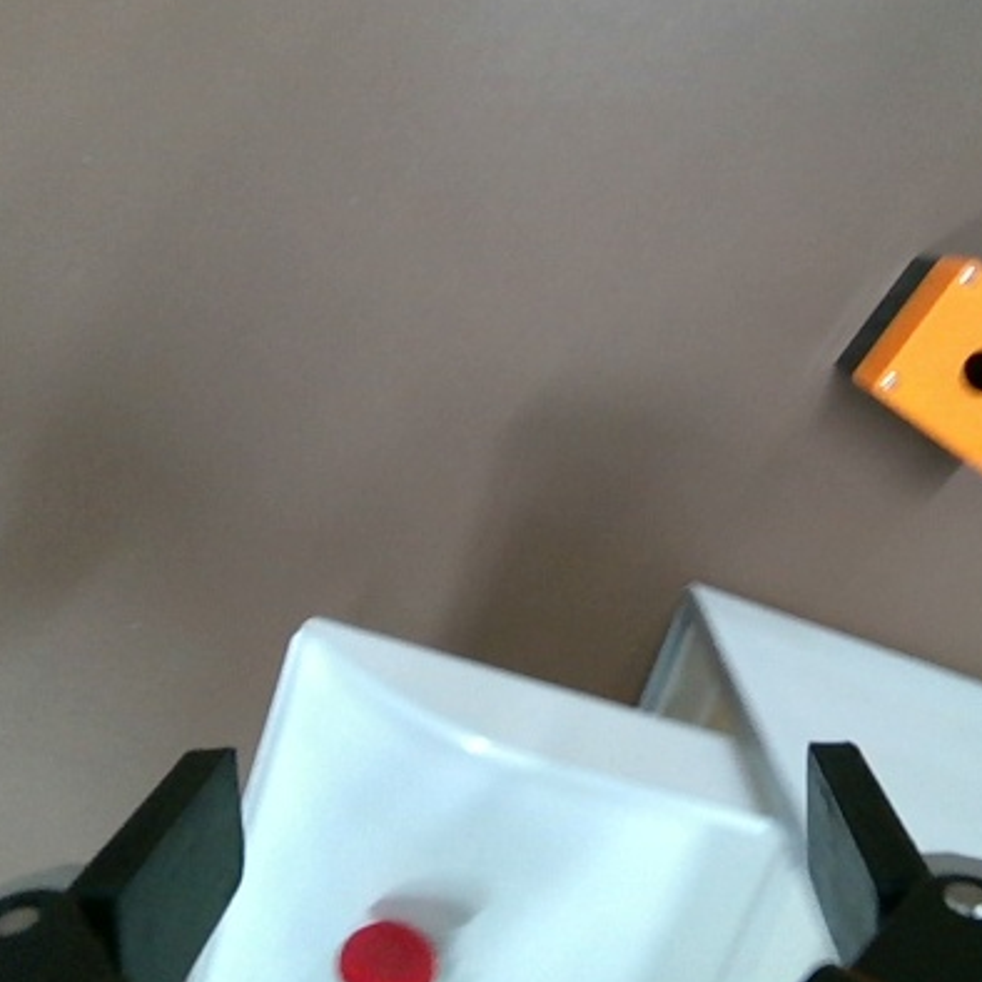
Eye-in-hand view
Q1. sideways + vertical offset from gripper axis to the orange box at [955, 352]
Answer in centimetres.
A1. Go 18.2cm to the right and 5.5cm up.

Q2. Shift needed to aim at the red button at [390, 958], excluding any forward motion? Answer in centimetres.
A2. You'd go 6.3cm to the left and 17.3cm down.

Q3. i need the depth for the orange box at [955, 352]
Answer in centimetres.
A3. I'd estimate 44.0cm.

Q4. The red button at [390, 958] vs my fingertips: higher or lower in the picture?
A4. The red button at [390, 958] is lower in the picture.

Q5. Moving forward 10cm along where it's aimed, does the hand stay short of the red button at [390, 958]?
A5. yes

